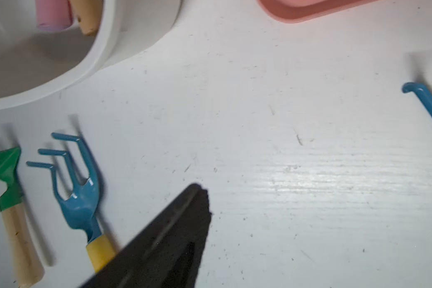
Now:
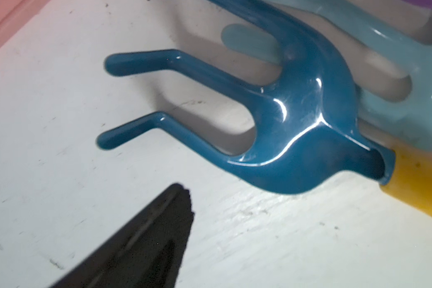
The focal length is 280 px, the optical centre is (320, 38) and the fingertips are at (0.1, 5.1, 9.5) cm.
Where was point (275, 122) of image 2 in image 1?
out of view
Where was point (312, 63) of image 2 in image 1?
out of view
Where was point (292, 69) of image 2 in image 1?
out of view
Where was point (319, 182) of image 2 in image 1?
out of view
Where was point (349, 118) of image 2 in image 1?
out of view
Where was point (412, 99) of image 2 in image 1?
out of view
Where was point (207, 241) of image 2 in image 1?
[403, 177]
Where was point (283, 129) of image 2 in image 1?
out of view
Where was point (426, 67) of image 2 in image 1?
out of view
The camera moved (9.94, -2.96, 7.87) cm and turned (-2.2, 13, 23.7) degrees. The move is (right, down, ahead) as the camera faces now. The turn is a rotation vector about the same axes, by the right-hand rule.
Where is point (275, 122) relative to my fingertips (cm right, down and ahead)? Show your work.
Match in image 1: out of view, so can't triangulate
Estimated depth ≈ 11.6 cm
Right of the camera ≈ -1.8 cm
Down from the camera ≈ 3.3 cm
Offset = (right, down, depth) − fingertips = (-1.8, 3.3, 11.6) − (0.1, 5.1, 9.5) = (-1.9, -1.8, 2.1) cm
Is that point where the fingertips would close? no
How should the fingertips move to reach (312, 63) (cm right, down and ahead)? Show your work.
Match in image 1: out of view, so can't triangulate
Estimated depth ≈ 10.8 cm
Right of the camera = (x − centre x) × depth / focal length = (312 − 320) × 10.8 / 280 = -0.3 cm
Down from the camera = (y − centre y) × depth / focal length = (63 − 38) × 10.8 / 280 = 1.0 cm
Offset = (right, down, depth) − fingertips = (-0.3, 1.0, 10.8) − (0.1, 5.1, 9.5) = (-0.4, -4.1, 1.3) cm
Is that point where the fingertips would close? no
